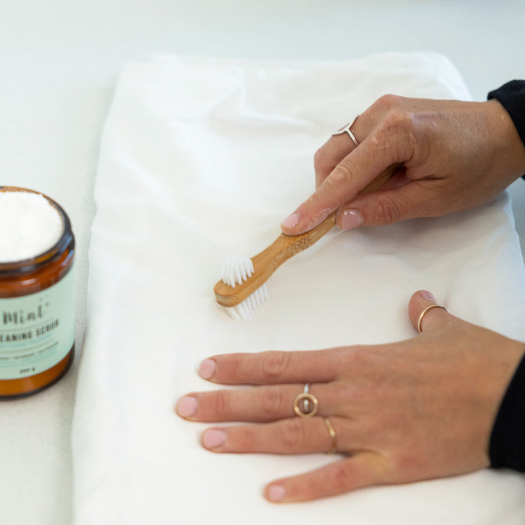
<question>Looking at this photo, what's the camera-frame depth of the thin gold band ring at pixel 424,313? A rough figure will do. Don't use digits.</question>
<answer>fifty-one centimetres</answer>
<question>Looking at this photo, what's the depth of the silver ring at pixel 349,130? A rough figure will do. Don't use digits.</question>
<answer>fifty-eight centimetres</answer>
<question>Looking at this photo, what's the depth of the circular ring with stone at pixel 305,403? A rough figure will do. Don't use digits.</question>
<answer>forty-seven centimetres</answer>
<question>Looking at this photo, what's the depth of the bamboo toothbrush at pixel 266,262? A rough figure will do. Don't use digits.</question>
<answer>fifty-three centimetres</answer>
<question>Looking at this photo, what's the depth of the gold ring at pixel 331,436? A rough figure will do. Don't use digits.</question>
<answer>forty-six centimetres</answer>
